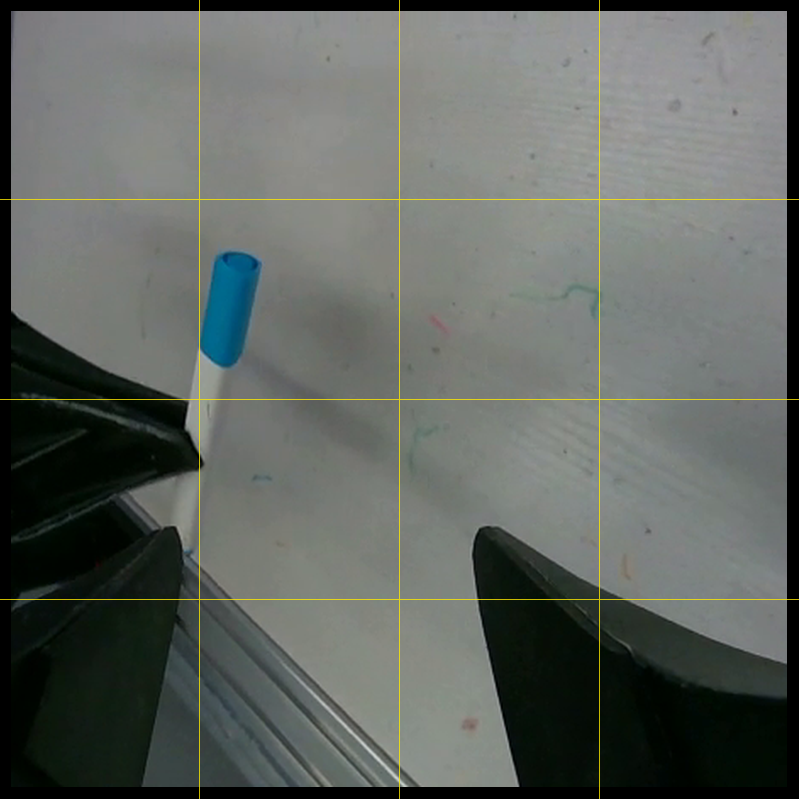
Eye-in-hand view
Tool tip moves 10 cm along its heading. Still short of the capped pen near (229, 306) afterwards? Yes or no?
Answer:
no
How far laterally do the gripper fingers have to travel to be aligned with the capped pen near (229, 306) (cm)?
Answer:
2.6 cm to the left
